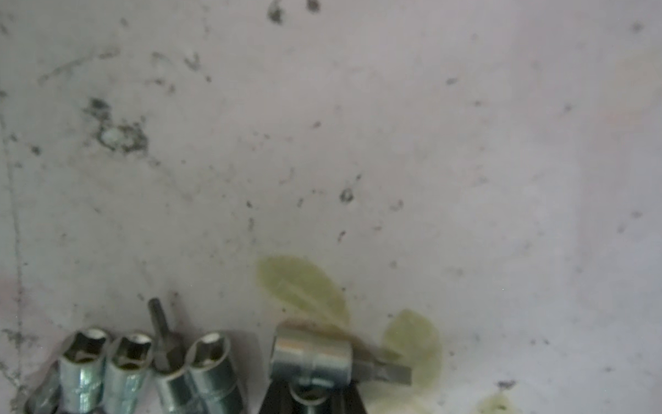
Input: Would pixel (528,311) be more than 20cm from the camera in this shot?
[A] No [B] Yes
Output: [A]
Input: Checking: how far is pixel (336,287) from pixel (543,279)?
[A] 21.3cm [B] 9.7cm [C] 46.8cm [D] 4.4cm
Output: [D]
Input: Find the distance between pixel (613,63) and the camera.
[A] 12.7cm [B] 48.8cm [C] 24.9cm [D] 6.5cm
Output: [D]
Input: Distance from pixel (289,13) to pixel (613,63)?
[A] 5.6cm [B] 3.5cm [C] 8.9cm [D] 14.3cm
Output: [A]
Input: Is pixel (336,287) nearer to the camera than pixel (180,32), or the other way round?
[A] pixel (336,287) [B] pixel (180,32)
Output: [B]
Input: Report the depth value at pixel (543,279).
[A] 8.2cm [B] 17.2cm
Output: [A]
Input: What distance is pixel (289,13) from the camera at?
[A] 12.9cm [B] 6.2cm
Output: [B]
Input: Depth reading at pixel (352,208)?
[A] 7.7cm [B] 13.9cm
Output: [A]
